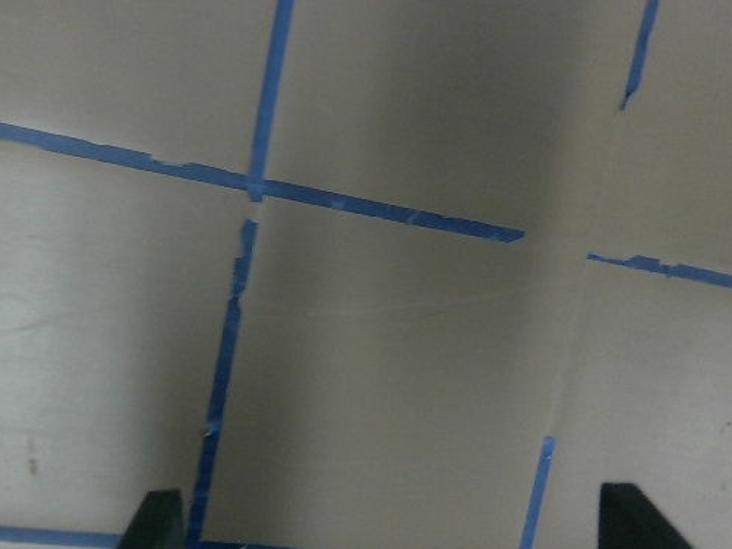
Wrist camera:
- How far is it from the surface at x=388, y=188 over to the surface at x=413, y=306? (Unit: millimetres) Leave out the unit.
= 87
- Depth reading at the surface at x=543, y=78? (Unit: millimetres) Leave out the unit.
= 469
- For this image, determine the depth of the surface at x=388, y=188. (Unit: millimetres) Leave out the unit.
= 462
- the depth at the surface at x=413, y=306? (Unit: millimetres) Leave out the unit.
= 484
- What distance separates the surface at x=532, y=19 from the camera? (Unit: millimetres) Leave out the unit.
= 459
